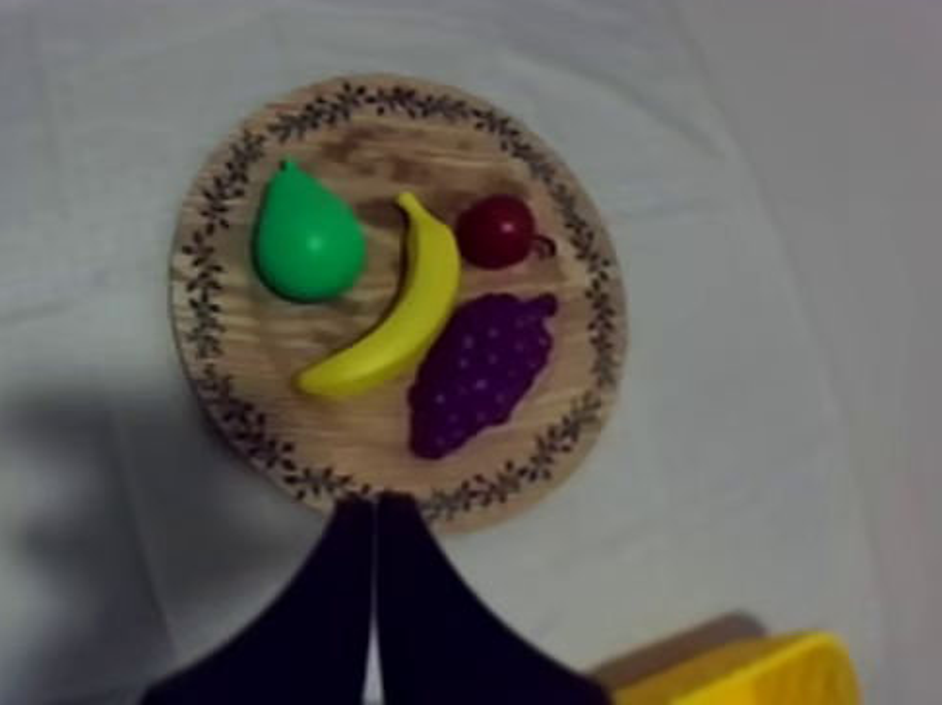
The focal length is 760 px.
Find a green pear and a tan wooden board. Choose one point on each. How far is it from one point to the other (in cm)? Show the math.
Green pear: at (307, 239), depth: about 41.3 cm
Tan wooden board: at (241, 365), depth: about 42.4 cm
Gap across the image: about 8.0 cm
Depth gap = 42.4 - 41.3 = 1.1 cm
Straight-line distance = sqrt(gap across the image^2 + depth gap^2) = sqrt(8.0^2 + 1.1^2) = 8.1 cm
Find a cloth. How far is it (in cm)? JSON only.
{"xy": [24, 212], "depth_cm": 40.4}
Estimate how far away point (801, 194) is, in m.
0.581
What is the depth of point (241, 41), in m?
0.477
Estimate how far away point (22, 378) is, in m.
0.386
